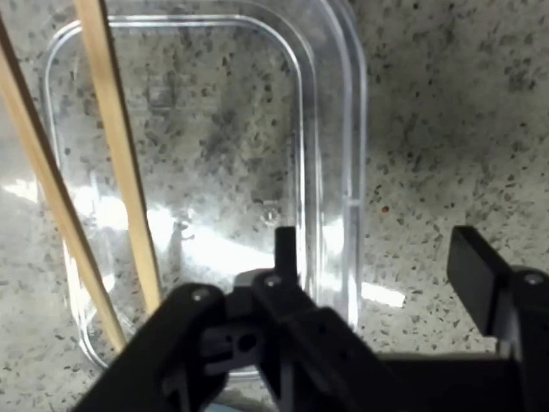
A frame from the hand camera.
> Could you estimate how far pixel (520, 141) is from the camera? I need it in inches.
7.4
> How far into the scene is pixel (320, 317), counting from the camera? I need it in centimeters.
10.0
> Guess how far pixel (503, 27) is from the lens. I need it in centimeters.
17.7
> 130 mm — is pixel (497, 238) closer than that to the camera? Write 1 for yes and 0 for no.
0
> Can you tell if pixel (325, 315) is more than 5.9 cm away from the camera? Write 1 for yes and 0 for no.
1
